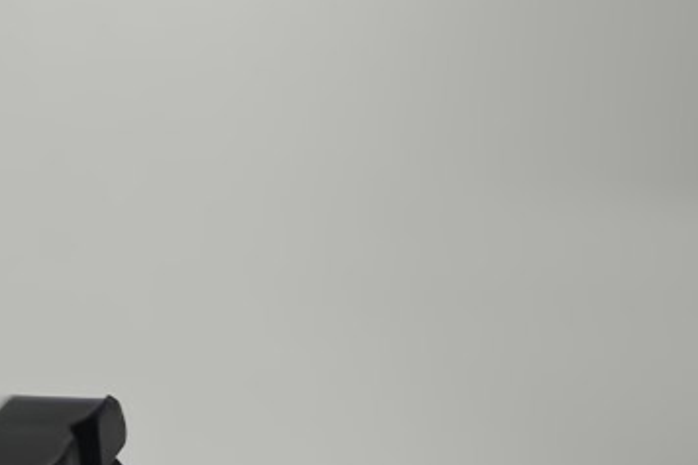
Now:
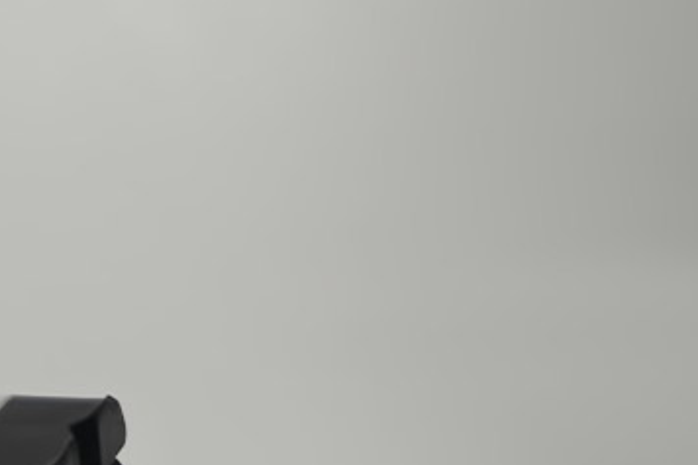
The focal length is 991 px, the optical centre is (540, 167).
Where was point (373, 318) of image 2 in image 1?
[505, 239]
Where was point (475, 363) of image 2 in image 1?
[592, 287]
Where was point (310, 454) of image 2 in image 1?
[433, 360]
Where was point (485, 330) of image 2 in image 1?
[604, 257]
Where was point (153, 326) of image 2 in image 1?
[306, 233]
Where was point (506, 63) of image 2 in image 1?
[653, 14]
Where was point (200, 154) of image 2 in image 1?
[368, 78]
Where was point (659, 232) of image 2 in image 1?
out of view
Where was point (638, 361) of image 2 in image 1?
out of view
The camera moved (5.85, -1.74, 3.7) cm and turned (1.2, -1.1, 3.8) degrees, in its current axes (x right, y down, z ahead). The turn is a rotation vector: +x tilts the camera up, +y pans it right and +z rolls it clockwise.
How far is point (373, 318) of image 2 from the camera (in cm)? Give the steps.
In image 1: (505, 239)
Lens distortion: small
Without the rotation = (505, 239) rotated by (-1.2, 1.1, -3.8) degrees = (530, 261)
Disparity in x = 530 - 373 = 157 px
Pixels from centre = 530 - 540 = -10 px
Depth = (focal length * move right - pixels from centre * move ahead) / disparity = (991 * 5.85 - (-10) * 3.7) / 157 = (5797.35 - (-37)) / 157 = 5834.35 / 157 = 37.2 cm
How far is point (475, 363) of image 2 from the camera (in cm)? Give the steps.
In image 1: (592, 287)
Lens distortion: small
Without the rotation = (592, 287) rotated by (-1.2, 1.1, -3.8) degrees = (620, 304)
Disparity in x = 620 - 475 = 145 px
Pixels from centre = 620 - 540 = 80 px
Depth = (focal length * move right - pixels from centre * move ahead) / disparity = (991 * 5.85 - 80 * 3.7) / 145 = (5797.35 - 296) / 145 = 5501.35 / 145 = 37.9 cm
